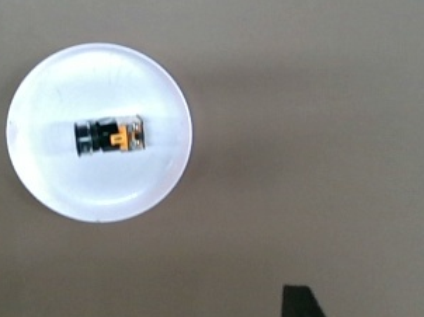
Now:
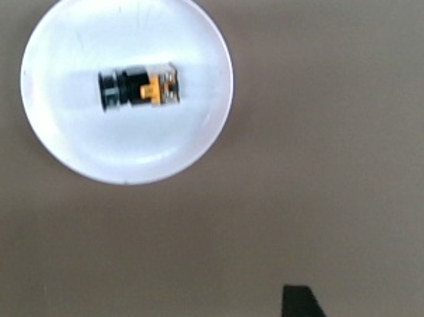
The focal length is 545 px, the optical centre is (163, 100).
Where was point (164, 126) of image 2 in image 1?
[132, 170]
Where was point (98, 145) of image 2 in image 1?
[74, 187]
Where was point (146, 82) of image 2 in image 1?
[116, 131]
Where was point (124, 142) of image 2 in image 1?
[97, 185]
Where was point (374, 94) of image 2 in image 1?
[316, 143]
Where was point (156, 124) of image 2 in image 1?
[125, 168]
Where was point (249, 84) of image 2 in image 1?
[207, 134]
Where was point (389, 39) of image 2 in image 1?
[327, 96]
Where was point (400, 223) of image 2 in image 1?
[346, 260]
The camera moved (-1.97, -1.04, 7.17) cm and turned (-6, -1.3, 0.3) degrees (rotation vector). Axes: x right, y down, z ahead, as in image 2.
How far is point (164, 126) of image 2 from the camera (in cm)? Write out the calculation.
Match in image 1: (132, 170)
Lens distortion: small
With the camera's turn undone = (132, 170) rotated by (6, 1.3, -0.3) degrees = (145, 113)
Shift in x = 145 − 164 = -19 px
Pixels from centre = 145 − 163 = -18 px
Depth = (focal length × move right − pixels from centre × move ahead) / shift = (545 × (-1.97) − (-18) × 7.17) / (-19) = (-1073.65 − (-129.06)) / (-19) = -944.59 / (-19) = 49.7 cm
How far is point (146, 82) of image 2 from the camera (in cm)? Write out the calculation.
Match in image 1: (116, 131)
Lens distortion: small
With the camera's turn undone = (116, 131) rotated by (6, 1.3, -0.3) degrees = (128, 74)
Shift in x = 128 − 146 = -18 px
Pixels from centre = 128 − 163 = -35 px
Depth = (focal length × move right − pixels from centre × move ahead) / shift = (545 × (-1.97) − (-35) × 7.17) / (-18) = (-1073.65 − (-250.95)) / (-18) = -822.7 / (-18) = 45.7 cm
